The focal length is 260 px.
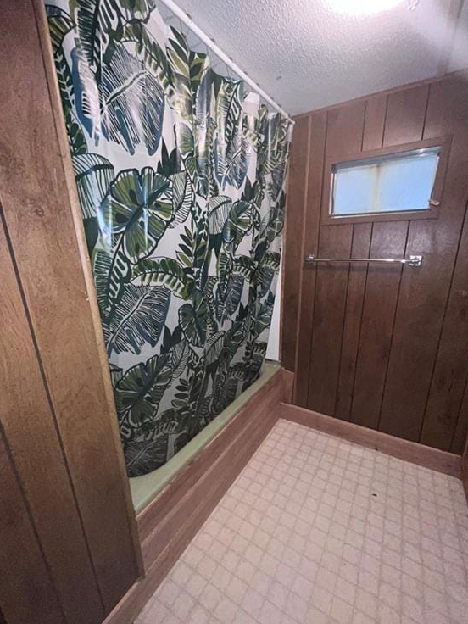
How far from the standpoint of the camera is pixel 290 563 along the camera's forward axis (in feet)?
3.46

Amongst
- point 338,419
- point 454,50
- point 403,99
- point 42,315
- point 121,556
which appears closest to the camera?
point 42,315

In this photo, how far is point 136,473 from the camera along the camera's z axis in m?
1.04

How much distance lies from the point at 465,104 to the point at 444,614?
198 centimetres

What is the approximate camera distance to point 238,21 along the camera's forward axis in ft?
2.99

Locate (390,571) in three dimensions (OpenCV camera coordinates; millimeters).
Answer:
(617, 1028, 1025)

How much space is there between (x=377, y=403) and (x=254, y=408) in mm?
739

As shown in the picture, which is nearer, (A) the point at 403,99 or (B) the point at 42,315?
(B) the point at 42,315

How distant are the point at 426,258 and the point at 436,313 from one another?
0.93 feet

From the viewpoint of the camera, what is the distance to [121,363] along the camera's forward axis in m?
0.89

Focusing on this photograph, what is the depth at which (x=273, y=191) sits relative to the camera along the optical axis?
148 cm

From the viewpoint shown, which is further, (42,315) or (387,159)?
(387,159)

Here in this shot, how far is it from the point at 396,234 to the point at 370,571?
1.49m

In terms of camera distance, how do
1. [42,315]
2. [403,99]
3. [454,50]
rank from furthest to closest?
[403,99]
[454,50]
[42,315]

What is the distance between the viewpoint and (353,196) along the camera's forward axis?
4.86 ft

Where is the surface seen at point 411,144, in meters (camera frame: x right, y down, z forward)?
(0.84, -0.78, 1.27)

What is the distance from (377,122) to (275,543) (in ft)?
6.61

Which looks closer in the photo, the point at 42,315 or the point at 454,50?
the point at 42,315

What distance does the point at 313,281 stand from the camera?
65.4 inches

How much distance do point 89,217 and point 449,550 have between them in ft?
6.07

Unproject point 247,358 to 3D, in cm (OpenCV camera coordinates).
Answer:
(8, 29, 161)

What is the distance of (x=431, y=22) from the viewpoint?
0.91m

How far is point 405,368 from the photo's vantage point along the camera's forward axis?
1.47 m
